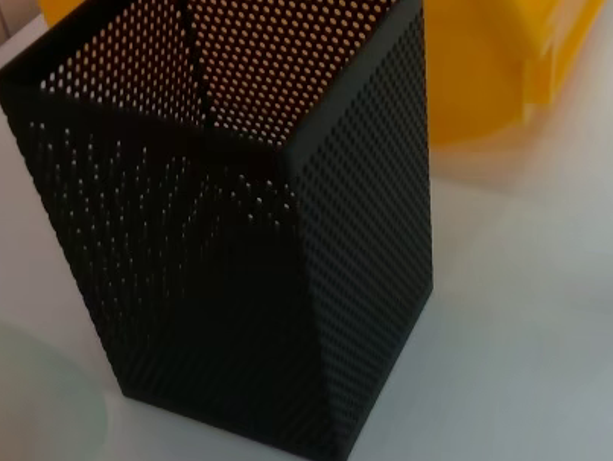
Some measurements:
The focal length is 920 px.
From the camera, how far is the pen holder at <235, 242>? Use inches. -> Estimated at 7.8 in.
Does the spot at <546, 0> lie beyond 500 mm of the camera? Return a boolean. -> false
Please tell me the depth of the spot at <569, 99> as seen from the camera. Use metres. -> Looks like 0.351 m.
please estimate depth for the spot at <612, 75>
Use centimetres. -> Around 35.9 cm.
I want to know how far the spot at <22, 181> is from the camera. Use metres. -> I'd say 0.353 m.
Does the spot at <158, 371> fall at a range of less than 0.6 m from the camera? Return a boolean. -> true
